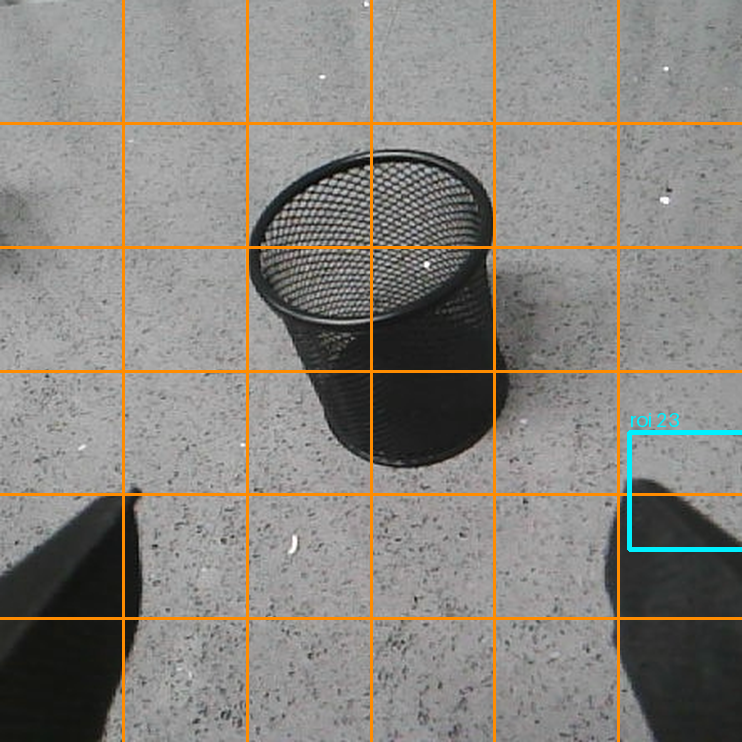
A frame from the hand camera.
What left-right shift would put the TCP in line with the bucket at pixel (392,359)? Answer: right by 0.5 cm
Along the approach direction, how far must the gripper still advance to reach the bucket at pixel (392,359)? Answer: 16.2 cm
